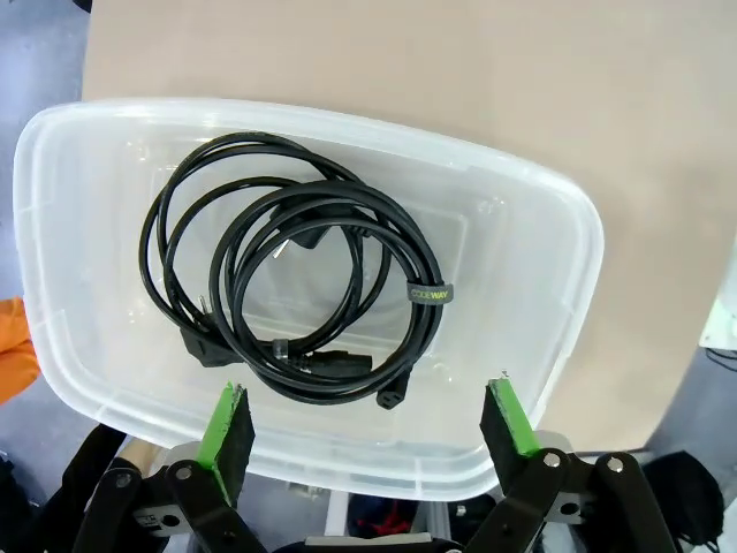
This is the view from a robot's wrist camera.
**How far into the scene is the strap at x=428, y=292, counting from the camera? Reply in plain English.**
Depth: 26.2 cm.

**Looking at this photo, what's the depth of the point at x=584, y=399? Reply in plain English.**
The depth is 35.4 cm.

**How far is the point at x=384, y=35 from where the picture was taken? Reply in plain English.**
That's 25.0 cm.

